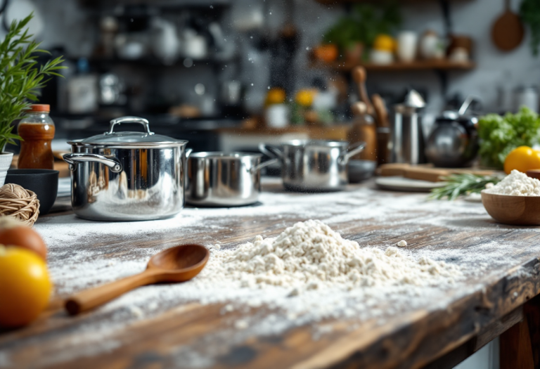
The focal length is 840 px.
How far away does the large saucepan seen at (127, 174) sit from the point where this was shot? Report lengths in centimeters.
Close to 152.1 centimeters.
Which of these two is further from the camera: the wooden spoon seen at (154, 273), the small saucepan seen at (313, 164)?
It's the small saucepan.
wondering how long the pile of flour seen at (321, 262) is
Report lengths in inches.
I'd put the pile of flour seen at (321, 262) at 14.5 inches.
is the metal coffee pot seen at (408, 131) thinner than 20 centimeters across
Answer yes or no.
yes
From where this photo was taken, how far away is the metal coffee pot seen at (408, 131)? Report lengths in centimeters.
Roughly 241.0 centimeters from the viewpoint.
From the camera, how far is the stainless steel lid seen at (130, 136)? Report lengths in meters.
Roughly 1.539 meters from the viewpoint.
